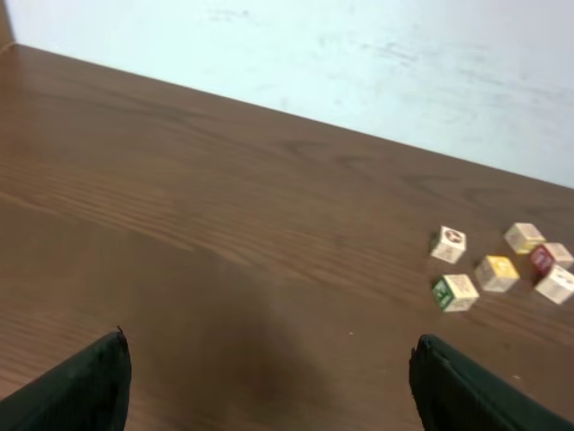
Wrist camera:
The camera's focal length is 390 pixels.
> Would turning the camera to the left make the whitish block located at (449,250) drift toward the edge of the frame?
Yes.
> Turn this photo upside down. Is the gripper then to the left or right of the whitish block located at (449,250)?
Right.
